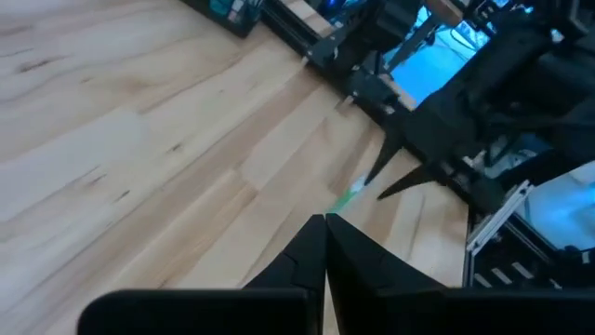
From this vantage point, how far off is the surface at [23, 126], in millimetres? 269
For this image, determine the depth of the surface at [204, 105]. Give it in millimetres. 384
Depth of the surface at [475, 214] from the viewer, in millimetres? 567
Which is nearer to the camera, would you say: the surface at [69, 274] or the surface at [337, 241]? surface at [337, 241]
